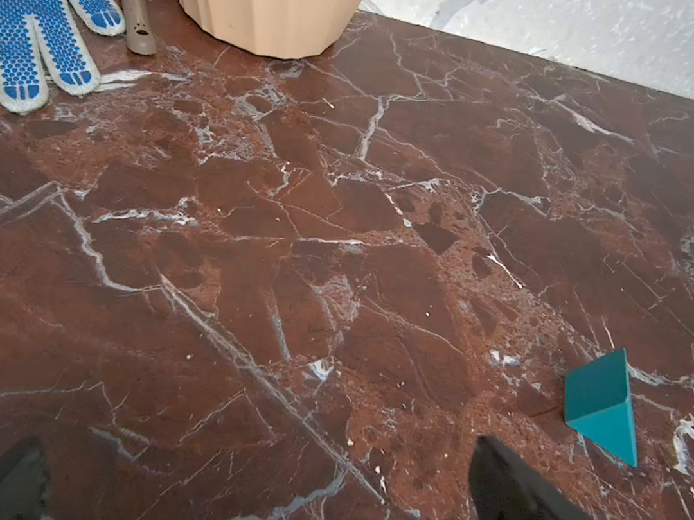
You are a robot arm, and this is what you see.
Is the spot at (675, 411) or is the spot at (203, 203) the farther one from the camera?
Probably the spot at (675, 411).
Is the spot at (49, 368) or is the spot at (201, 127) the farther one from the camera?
Probably the spot at (201, 127).
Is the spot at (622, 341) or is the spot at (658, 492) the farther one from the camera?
Probably the spot at (622, 341).
